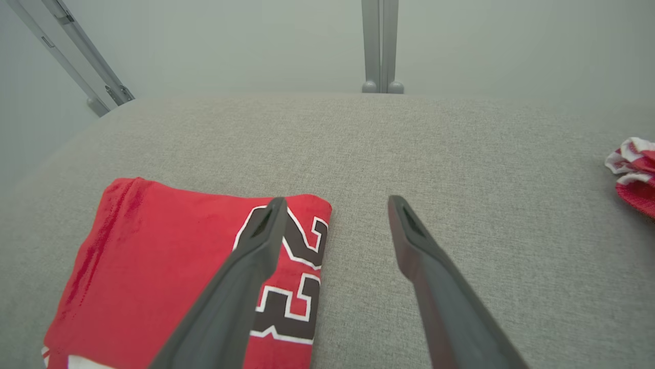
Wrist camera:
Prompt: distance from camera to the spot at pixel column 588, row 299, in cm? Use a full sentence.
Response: Looking through the camera, the spot at pixel column 588, row 299 is about 16.3 cm away.

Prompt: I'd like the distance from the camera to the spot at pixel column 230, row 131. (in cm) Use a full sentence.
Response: The depth of the spot at pixel column 230, row 131 is 35.7 cm.

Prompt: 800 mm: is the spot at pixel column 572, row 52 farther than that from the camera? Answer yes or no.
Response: No.

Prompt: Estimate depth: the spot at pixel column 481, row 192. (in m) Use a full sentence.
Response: The depth of the spot at pixel column 481, row 192 is 0.228 m.

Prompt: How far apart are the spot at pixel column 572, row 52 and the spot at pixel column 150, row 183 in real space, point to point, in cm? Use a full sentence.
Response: The distance from the spot at pixel column 572, row 52 to the spot at pixel column 150, row 183 is 75.0 cm.

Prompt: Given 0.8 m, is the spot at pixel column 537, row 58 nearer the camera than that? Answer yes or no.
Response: Yes.

